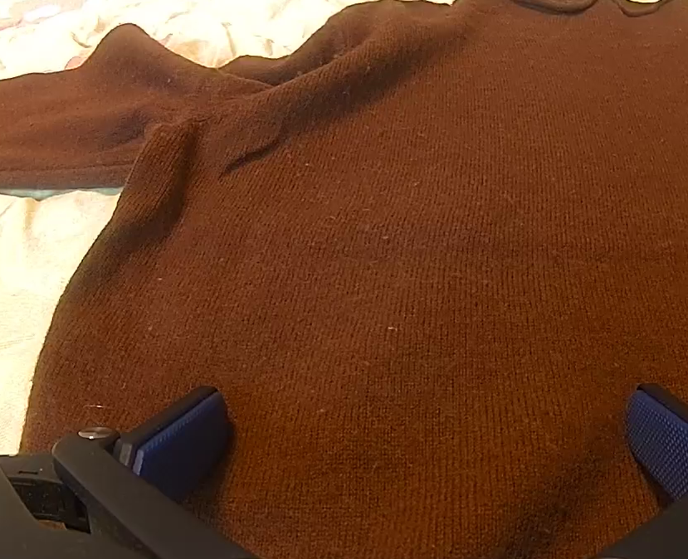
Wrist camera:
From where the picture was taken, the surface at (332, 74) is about 9 in away.
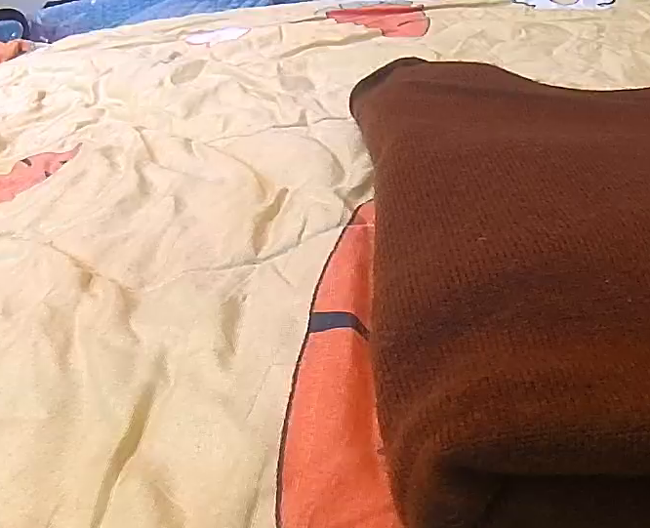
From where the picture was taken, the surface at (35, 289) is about 10 in away.
